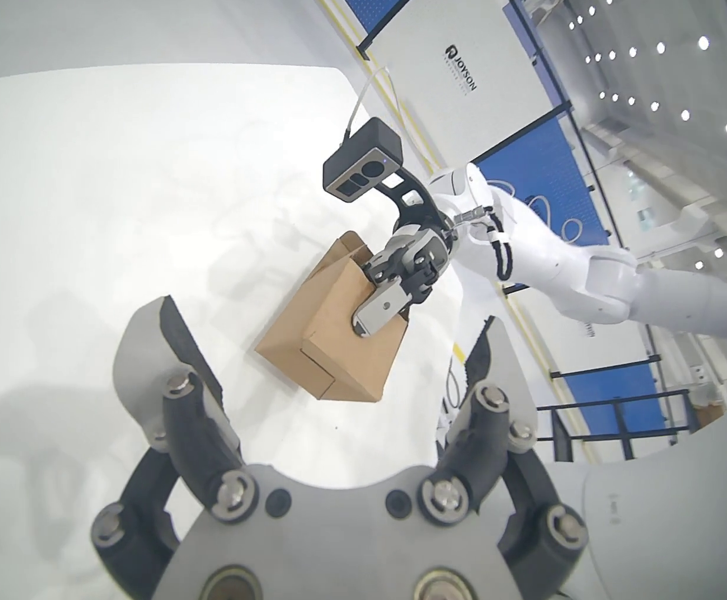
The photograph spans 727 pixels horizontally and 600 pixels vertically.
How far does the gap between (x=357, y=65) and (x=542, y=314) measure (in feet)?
10.469

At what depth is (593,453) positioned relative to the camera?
3161mm

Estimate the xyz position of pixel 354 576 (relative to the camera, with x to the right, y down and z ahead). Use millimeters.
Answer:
(-1, 48, 45)

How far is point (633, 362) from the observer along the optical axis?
2.954 metres

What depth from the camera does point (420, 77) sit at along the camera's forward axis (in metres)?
2.480

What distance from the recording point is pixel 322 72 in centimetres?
51.8

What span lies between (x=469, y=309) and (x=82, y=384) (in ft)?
8.840

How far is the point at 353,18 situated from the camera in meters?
2.385

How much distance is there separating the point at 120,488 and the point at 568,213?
11.282ft

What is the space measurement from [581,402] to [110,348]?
431.9 centimetres

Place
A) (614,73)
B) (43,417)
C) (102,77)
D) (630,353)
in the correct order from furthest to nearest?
(614,73) → (630,353) → (102,77) → (43,417)

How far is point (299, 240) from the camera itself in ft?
1.130

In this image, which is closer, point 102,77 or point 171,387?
point 171,387

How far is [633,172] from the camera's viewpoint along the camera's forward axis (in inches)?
132.42

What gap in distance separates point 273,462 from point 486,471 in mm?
224

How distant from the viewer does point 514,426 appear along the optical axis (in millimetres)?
81

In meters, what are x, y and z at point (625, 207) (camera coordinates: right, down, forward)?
(3.251, -1.142, 3.533)

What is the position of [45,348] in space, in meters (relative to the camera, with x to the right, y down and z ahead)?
(-0.191, 0.029, 0.144)

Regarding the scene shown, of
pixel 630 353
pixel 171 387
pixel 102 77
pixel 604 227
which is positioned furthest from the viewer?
pixel 630 353

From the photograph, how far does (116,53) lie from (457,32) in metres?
2.454

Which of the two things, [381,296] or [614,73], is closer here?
[381,296]

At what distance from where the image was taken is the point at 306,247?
13.81 inches

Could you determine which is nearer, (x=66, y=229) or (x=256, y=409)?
(x=66, y=229)
